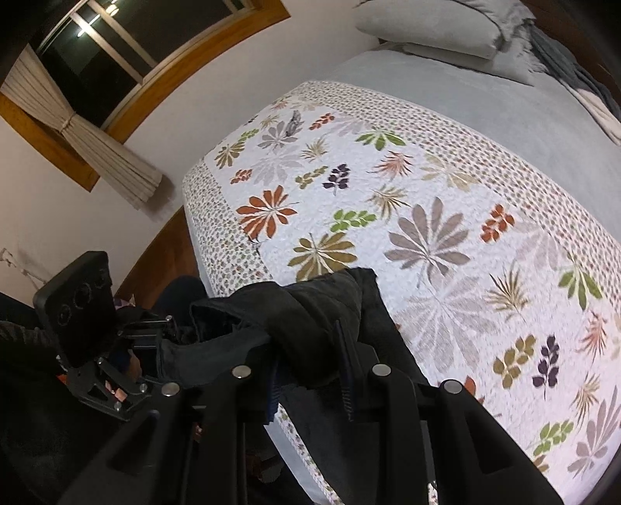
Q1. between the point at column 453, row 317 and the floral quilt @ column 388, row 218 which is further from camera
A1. The floral quilt @ column 388, row 218 lies farther out.

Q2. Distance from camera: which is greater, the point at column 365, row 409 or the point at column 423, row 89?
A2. Looks like the point at column 423, row 89.

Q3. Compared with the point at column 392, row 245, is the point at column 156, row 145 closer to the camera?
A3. no

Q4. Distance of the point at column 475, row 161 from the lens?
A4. Its depth is about 16.8 inches.

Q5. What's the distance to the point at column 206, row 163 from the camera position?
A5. Estimated at 33.3 inches.

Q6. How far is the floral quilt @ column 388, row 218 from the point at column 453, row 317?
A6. It's about 9.4 inches.

